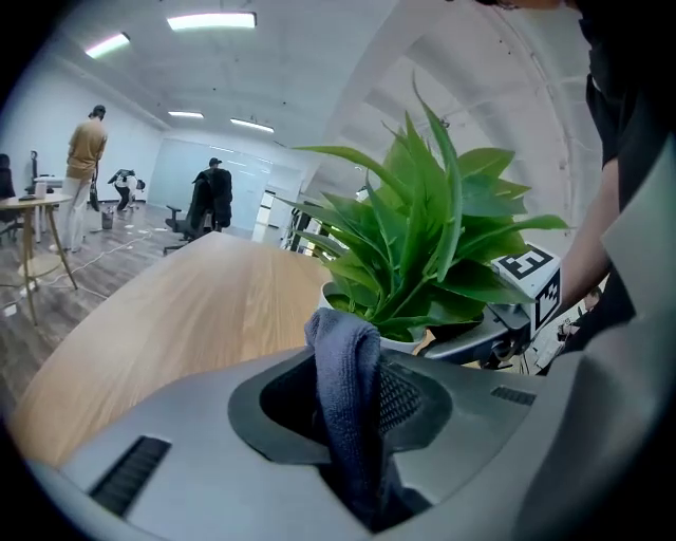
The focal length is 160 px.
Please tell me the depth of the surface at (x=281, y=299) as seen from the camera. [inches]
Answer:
Depth: 11.9in.
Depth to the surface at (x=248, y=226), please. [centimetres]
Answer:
Roughly 475.4cm from the viewpoint.
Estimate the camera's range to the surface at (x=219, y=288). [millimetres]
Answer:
Close to 254mm.
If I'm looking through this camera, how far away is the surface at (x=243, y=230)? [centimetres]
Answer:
Estimated at 467.4cm.
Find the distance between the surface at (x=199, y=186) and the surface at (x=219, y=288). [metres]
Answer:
I get 1.778m.
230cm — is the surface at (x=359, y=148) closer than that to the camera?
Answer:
no
